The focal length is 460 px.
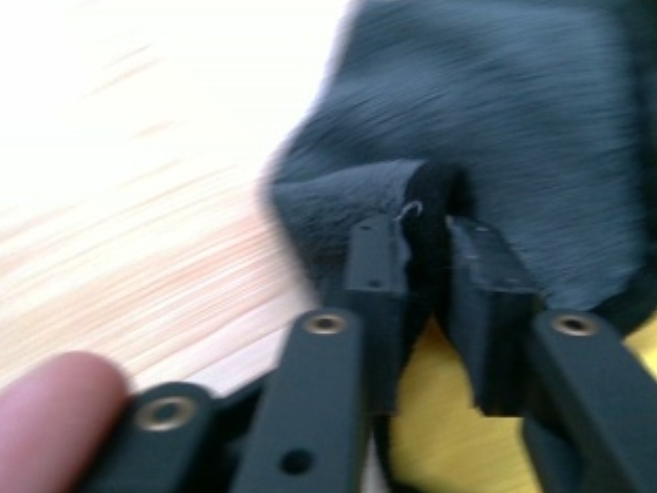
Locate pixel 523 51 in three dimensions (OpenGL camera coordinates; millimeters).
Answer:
(56, 56, -124)

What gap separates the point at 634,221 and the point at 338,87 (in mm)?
96

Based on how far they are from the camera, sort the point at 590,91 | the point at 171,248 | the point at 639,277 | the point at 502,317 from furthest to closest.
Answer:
the point at 171,248
the point at 590,91
the point at 639,277
the point at 502,317

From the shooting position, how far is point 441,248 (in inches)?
3.87

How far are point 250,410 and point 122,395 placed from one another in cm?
1.8

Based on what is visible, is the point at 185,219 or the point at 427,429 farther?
the point at 185,219

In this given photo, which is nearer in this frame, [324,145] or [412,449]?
[412,449]

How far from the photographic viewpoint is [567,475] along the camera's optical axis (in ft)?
0.189

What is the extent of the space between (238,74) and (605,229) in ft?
0.520

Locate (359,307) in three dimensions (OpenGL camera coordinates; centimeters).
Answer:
(0.5, -1.0, -7.6)

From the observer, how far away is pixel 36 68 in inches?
9.13

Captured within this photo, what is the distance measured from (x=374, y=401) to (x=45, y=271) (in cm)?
13.6

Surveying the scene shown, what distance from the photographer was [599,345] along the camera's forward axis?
62 mm

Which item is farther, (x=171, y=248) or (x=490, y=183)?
(x=171, y=248)

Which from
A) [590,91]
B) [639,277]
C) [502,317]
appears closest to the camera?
[502,317]

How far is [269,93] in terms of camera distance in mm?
189

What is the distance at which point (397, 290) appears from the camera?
75 millimetres

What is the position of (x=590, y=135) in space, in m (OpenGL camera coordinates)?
(0.064, 0.027, -0.106)

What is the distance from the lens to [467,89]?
12.4 centimetres

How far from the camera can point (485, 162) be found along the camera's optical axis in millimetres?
114

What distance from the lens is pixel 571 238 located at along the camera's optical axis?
105 millimetres

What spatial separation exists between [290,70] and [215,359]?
0.406 feet

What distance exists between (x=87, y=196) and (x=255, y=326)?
0.091 meters
